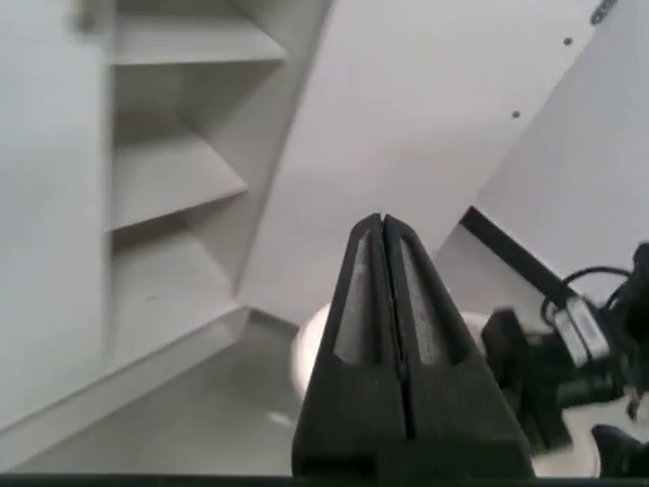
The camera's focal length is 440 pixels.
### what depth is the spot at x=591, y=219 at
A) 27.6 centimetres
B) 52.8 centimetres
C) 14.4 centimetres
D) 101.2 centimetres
D

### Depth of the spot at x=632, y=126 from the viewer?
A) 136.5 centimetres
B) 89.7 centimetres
B

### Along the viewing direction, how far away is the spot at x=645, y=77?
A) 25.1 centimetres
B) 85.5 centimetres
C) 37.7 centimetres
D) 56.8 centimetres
B

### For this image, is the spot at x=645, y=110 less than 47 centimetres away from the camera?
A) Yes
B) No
B

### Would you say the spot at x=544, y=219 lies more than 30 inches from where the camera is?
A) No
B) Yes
B

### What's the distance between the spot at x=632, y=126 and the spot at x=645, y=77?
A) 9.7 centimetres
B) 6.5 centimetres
A

